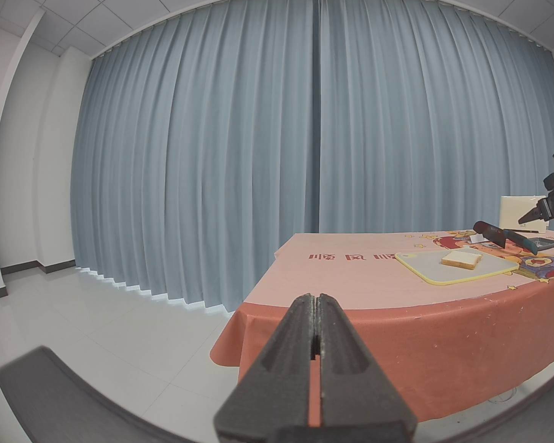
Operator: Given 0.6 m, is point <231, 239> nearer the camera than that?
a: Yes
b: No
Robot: b
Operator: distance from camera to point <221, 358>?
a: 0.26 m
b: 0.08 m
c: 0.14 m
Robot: a
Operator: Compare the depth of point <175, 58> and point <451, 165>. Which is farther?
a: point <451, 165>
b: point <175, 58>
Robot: b
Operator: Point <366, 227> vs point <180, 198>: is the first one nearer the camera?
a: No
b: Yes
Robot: b
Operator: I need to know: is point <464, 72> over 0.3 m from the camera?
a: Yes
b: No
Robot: a
